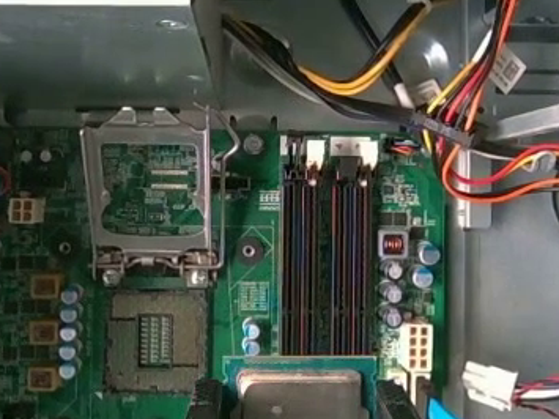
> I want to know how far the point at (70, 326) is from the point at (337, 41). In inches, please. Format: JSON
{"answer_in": 6.4}
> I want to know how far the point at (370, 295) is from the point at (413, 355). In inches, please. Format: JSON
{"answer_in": 1.1}
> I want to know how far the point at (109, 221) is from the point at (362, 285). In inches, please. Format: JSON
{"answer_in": 4.1}
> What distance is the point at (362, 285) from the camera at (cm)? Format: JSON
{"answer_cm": 25.2}
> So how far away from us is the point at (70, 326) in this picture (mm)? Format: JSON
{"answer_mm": 248}
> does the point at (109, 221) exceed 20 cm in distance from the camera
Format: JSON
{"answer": true}
